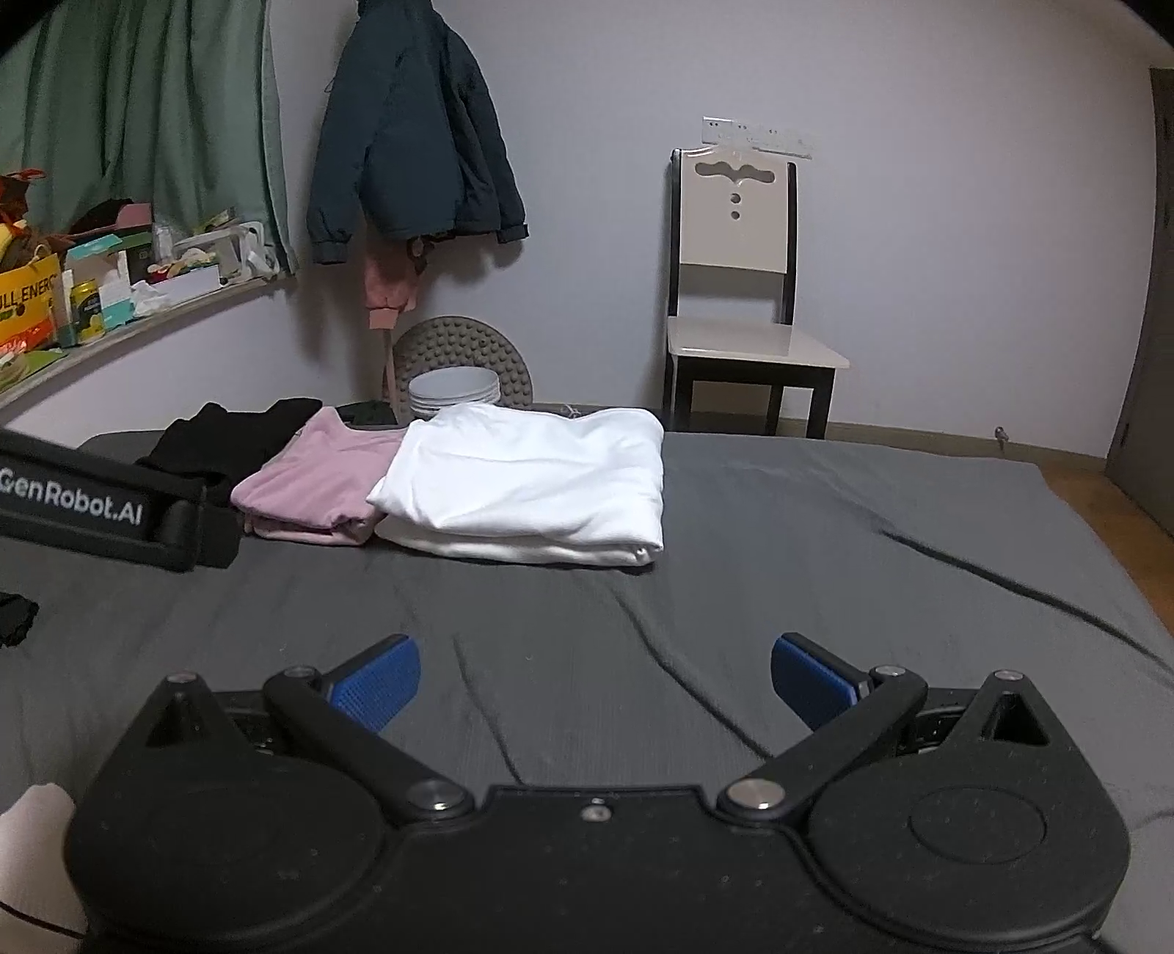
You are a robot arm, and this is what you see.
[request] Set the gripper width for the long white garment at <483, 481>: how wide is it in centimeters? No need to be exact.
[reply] My estimate is 22 cm.
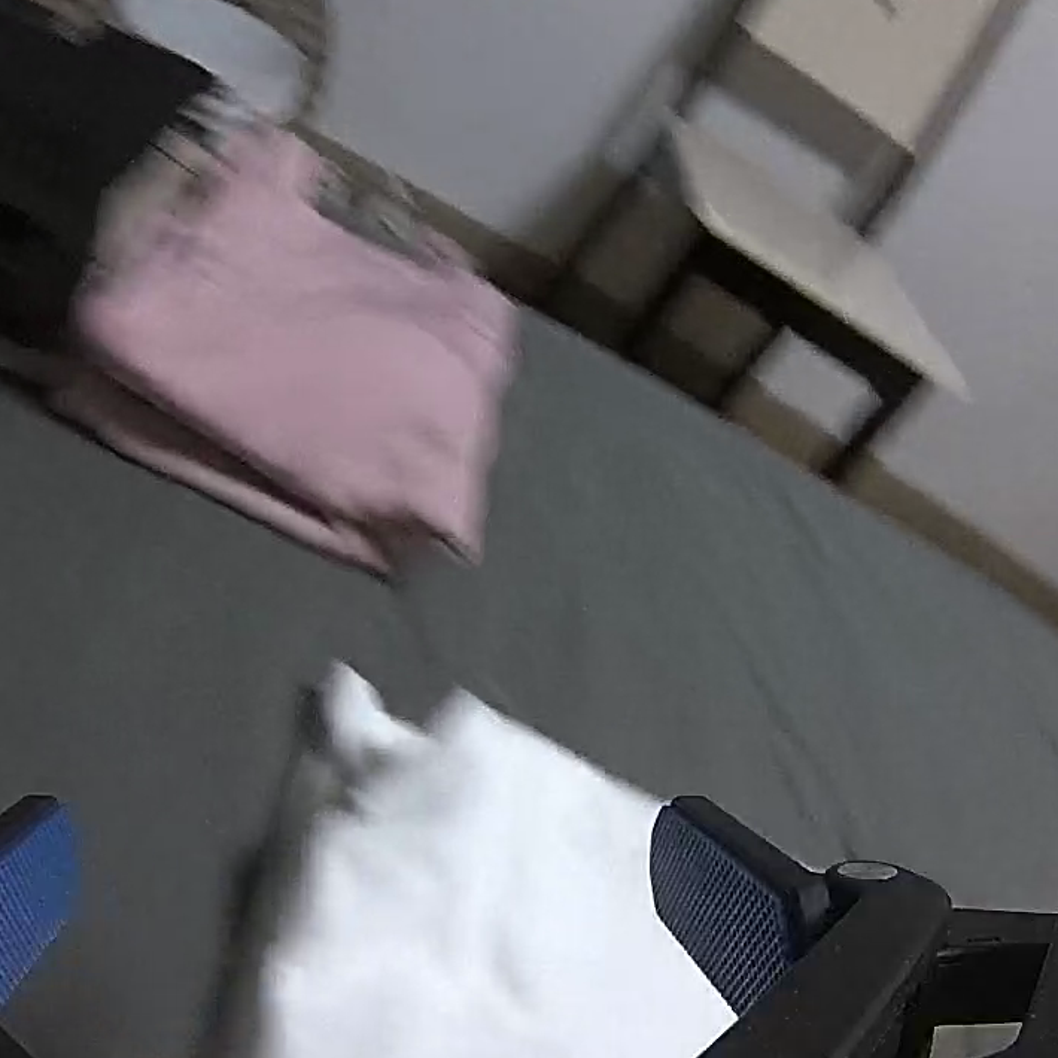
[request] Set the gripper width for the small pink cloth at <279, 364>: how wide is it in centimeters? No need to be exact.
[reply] My estimate is 14 cm.
